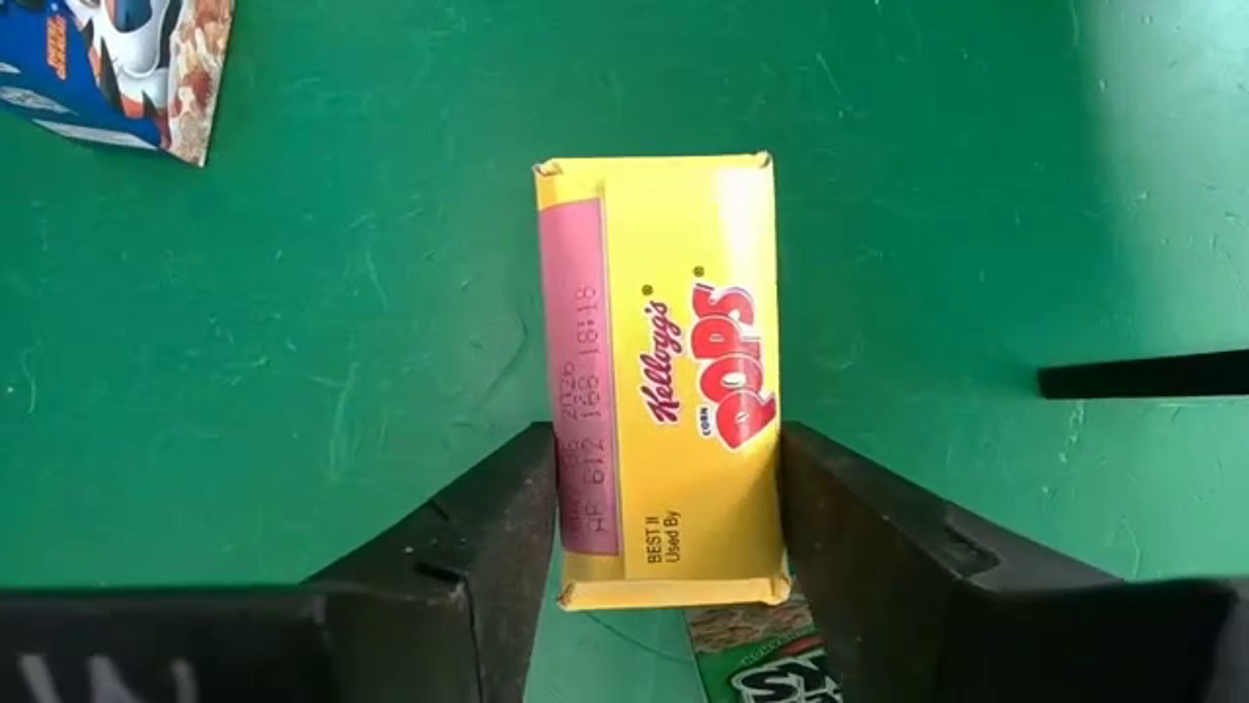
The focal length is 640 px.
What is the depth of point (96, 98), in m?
0.18
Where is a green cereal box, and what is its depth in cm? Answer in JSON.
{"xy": [762, 657], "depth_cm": 16.2}
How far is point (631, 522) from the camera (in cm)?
9.7
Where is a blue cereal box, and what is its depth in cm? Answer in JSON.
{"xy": [110, 61], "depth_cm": 18.6}
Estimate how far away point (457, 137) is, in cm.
23.3
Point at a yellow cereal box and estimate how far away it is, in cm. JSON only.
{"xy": [656, 227], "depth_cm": 10.0}
